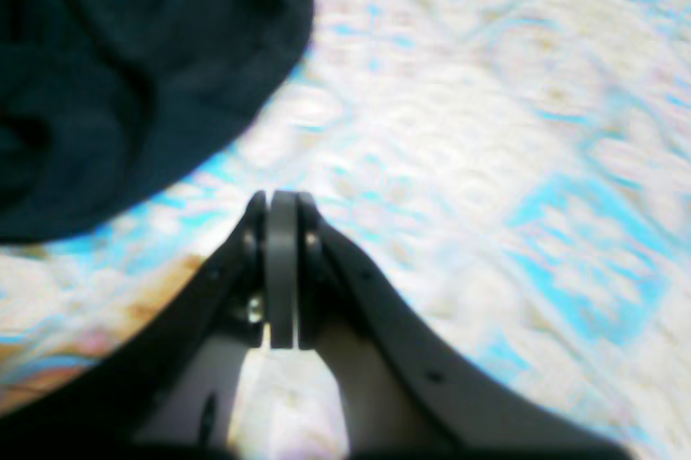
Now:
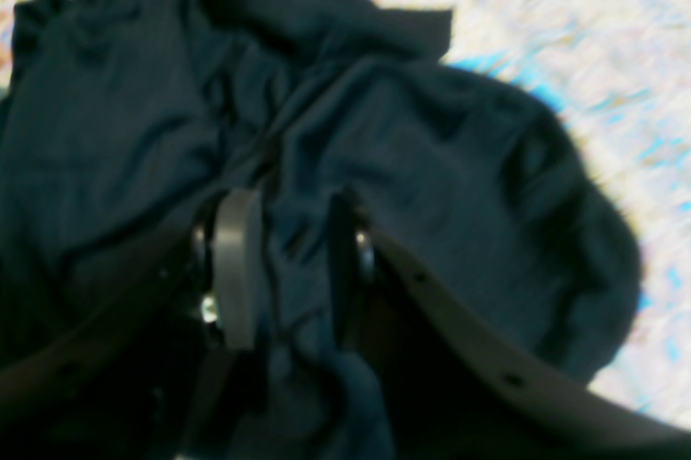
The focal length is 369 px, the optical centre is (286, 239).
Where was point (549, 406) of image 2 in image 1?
on the gripper
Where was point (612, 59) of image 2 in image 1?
out of view
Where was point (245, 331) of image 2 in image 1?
on the gripper
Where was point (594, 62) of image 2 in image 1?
out of view
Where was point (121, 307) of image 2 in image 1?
on the gripper
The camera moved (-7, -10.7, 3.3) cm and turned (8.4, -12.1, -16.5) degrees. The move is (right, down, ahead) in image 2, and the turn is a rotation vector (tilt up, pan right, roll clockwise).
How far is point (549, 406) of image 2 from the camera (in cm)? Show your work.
Same point in image 1: it moves with the camera, so can't triangulate
Depth by eye ~ 4.8 cm
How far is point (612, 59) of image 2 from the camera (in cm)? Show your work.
Same point in image 1: out of view, so can't triangulate
Depth by eye ~ 28.9 cm
